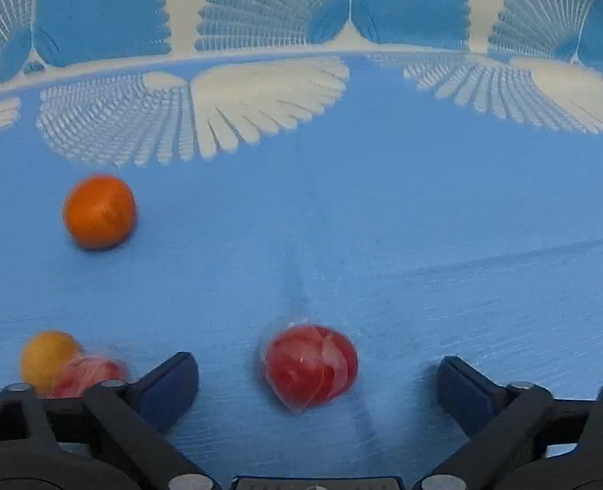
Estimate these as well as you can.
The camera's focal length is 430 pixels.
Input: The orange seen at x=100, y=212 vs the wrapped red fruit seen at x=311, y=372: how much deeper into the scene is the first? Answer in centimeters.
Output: 5.1 centimeters
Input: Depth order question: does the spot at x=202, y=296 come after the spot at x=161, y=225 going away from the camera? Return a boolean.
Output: False
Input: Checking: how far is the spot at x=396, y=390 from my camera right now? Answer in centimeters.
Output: 14.2 centimeters
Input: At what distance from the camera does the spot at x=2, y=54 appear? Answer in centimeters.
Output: 30.9 centimeters
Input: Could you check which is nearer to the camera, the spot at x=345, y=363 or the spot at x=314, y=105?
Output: The spot at x=345, y=363
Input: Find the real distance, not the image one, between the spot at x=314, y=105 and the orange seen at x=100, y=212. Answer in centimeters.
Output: 17.3 centimeters
